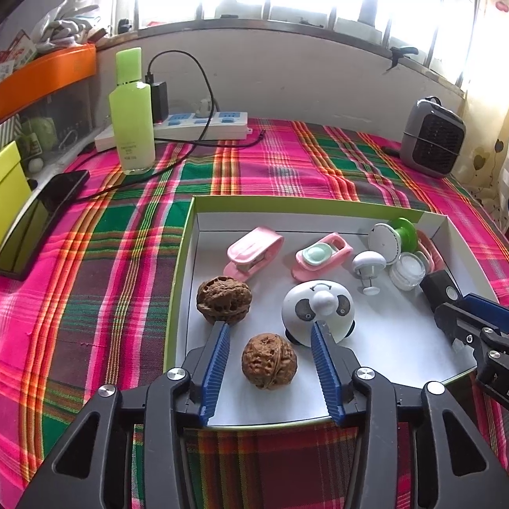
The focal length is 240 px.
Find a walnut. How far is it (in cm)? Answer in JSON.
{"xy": [269, 359], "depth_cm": 10.8}
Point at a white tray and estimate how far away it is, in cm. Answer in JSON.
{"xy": [396, 344], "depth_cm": 14.4}
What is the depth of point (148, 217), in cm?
19.6
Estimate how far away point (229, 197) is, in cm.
16.8
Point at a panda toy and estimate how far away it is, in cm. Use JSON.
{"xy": [319, 310], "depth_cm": 13.2}
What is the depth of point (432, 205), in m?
0.28
